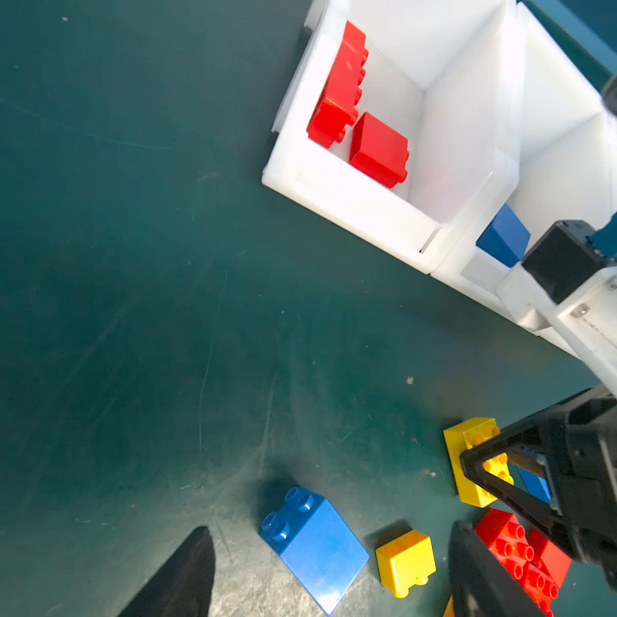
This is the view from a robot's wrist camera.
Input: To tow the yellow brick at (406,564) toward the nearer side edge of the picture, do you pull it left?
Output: no
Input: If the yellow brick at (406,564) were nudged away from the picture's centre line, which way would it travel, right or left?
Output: right
